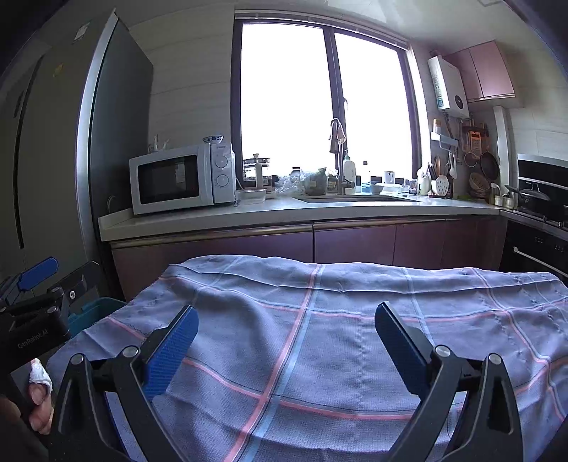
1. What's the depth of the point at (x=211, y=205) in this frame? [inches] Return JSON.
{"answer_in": 33.3}
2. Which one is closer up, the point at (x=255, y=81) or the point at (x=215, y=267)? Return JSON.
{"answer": "point at (x=215, y=267)"}
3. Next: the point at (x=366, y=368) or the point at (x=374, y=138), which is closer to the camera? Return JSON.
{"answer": "point at (x=366, y=368)"}
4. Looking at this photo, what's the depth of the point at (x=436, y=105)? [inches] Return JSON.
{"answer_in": 46.7}
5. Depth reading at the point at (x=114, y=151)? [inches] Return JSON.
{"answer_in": 24.7}
